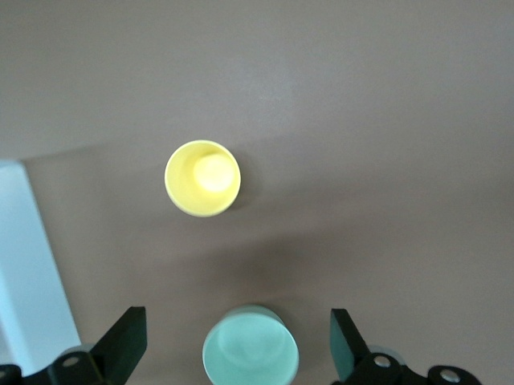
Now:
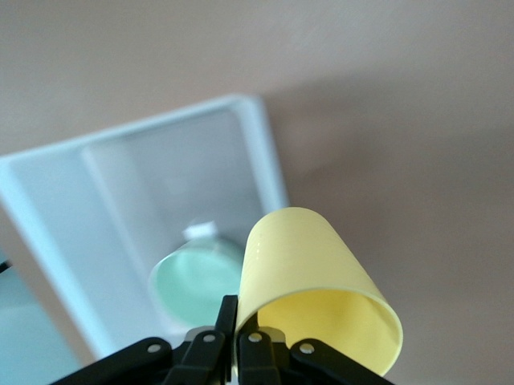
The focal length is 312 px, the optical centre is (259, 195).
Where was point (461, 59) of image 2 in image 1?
[162, 134]
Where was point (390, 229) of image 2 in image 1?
[143, 265]
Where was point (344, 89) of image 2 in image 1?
[87, 153]
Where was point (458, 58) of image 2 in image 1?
[160, 133]
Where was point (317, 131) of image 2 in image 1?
[72, 184]
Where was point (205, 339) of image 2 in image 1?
on the gripper
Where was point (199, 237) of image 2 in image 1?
out of view
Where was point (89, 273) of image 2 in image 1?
out of view
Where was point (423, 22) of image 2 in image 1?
[132, 109]
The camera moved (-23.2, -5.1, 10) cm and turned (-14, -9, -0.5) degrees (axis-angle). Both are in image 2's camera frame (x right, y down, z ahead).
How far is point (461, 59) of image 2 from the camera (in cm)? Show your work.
In image 1: (162, 134)
Lens distortion: small
Without the rotation = (162, 134) rotated by (14, 9, 0.5) degrees = (209, 52)
Parallax in x = 209 - 461 = -252 px
Pixels from centre = 209 - 259 = -50 px
Depth = (focal length * move right - pixels from centre * move ahead) / parallax = (312 * (-23.2) - (-50) * 10) / (-252) = (-7238.4 - (-500)) / (-252) = -6738.4 / (-252) = 26.7 cm
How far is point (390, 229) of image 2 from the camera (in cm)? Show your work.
In image 1: (143, 265)
Lens distortion: small
Without the rotation = (143, 265) rotated by (14, 9, 0.5) degrees = (198, 185)
Parallax in x = 198 - 390 = -192 px
Pixels from centre = 198 - 259 = -61 px
Depth = (focal length * move right - pixels from centre * move ahead) / parallax = (312 * (-23.2) - (-61) * 10) / (-192) = (-7238.4 - (-610)) / (-192) = -6628.4 / (-192) = 34.5 cm
